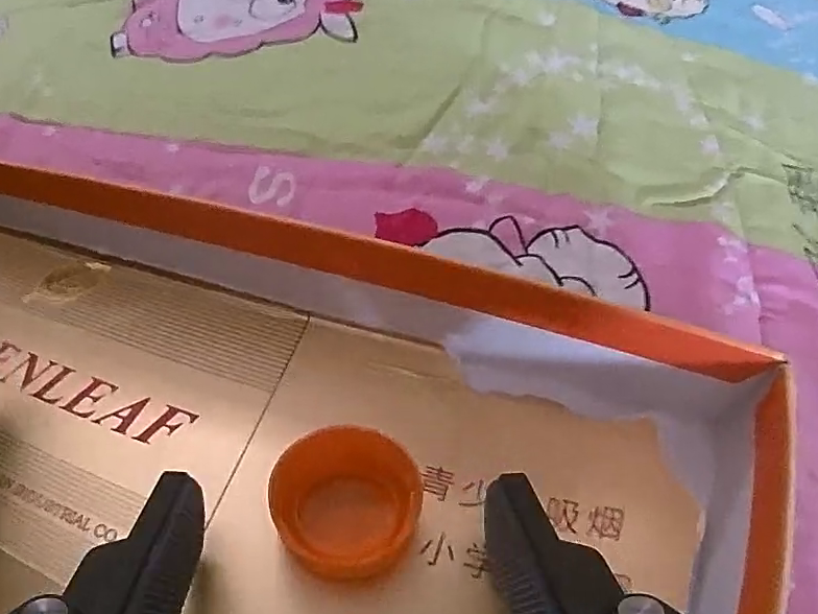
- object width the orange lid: 30 millimeters
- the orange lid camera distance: 133 millimeters
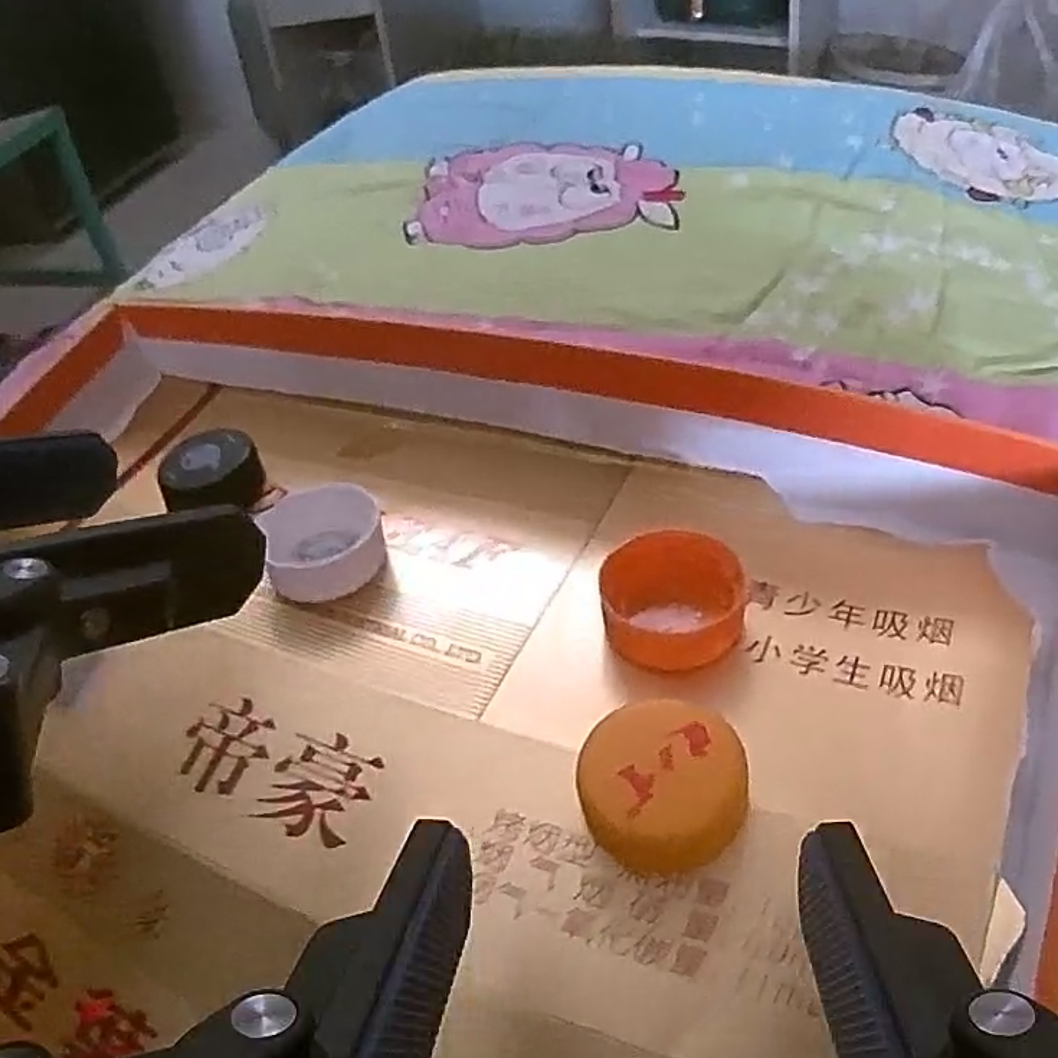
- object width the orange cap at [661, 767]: 29 millimeters
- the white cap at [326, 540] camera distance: 197 millimeters
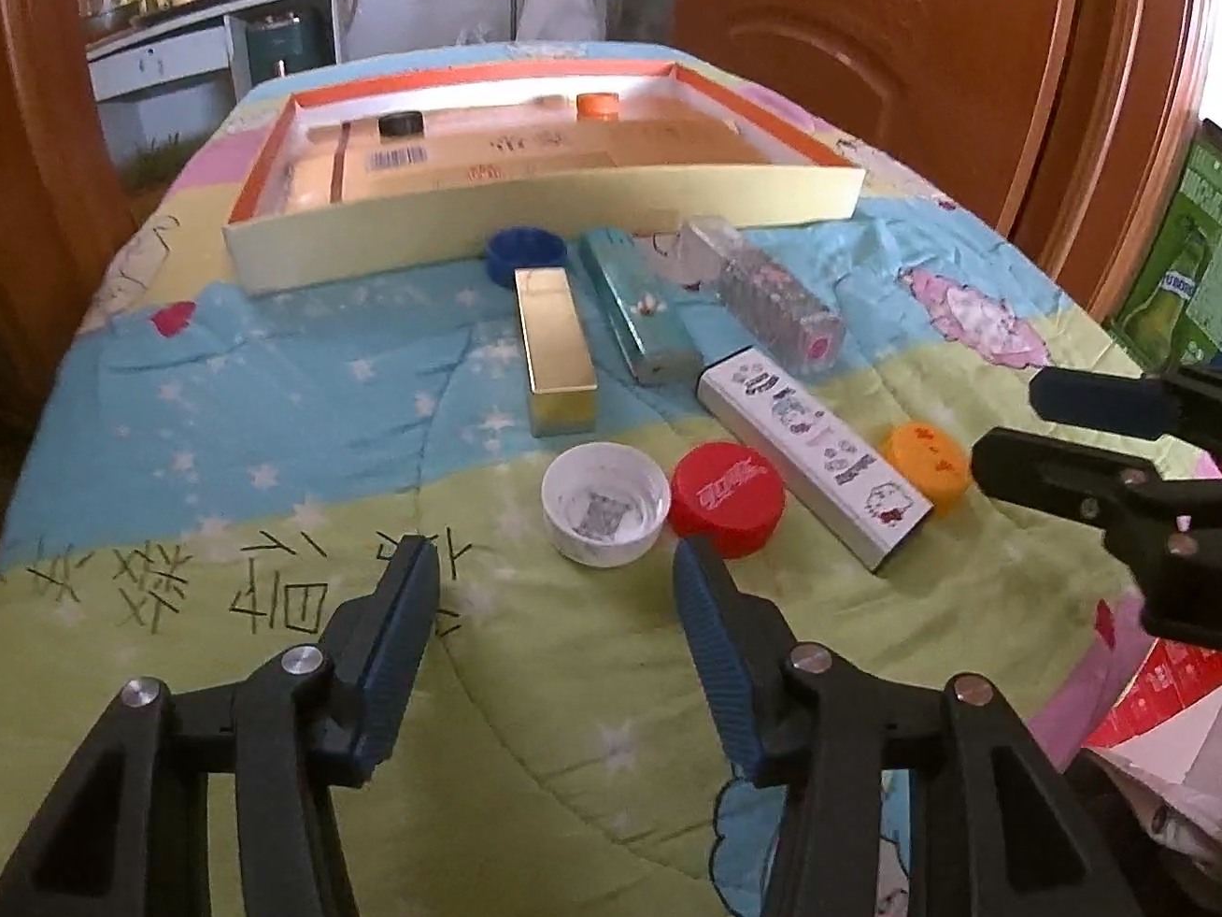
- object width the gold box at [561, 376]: 18 millimeters
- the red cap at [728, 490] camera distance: 136 millimeters
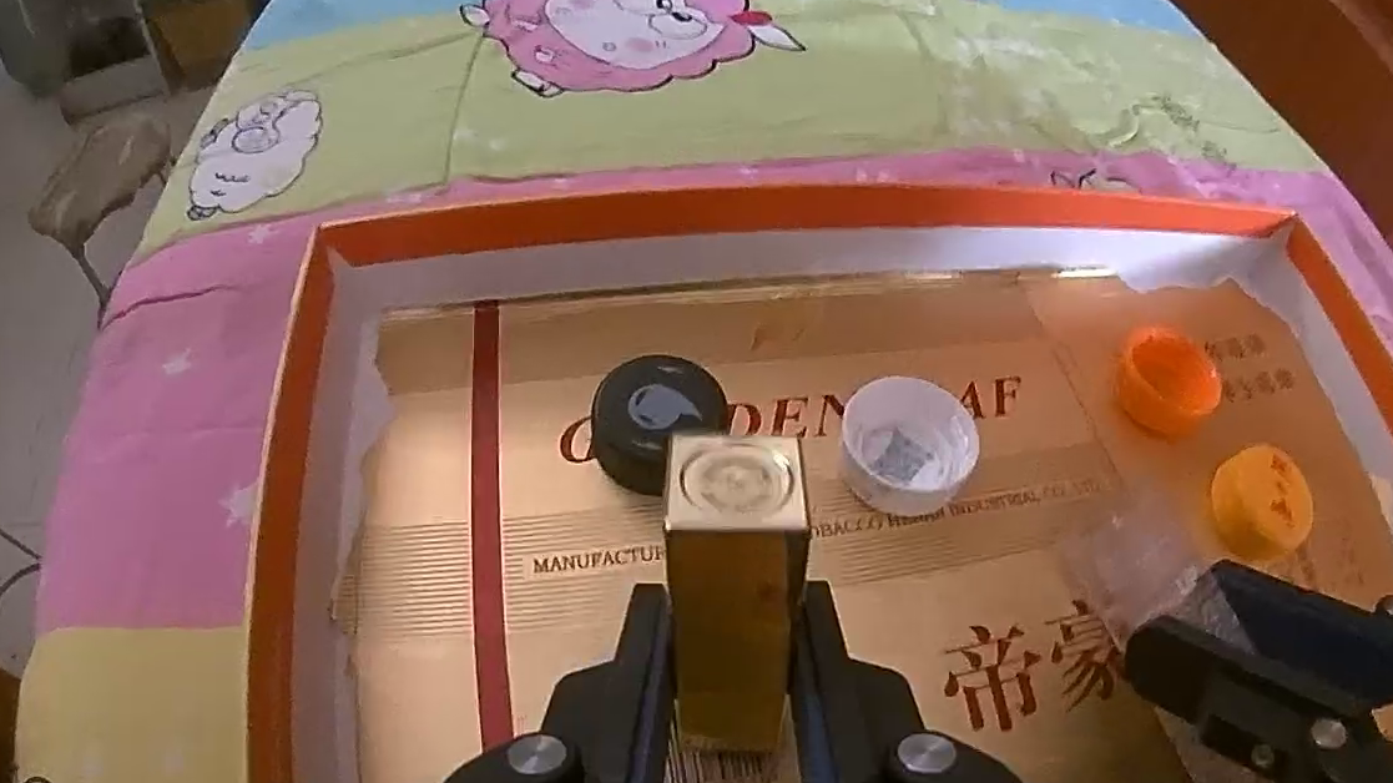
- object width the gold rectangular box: 17 millimeters
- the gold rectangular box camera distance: 94 millimeters
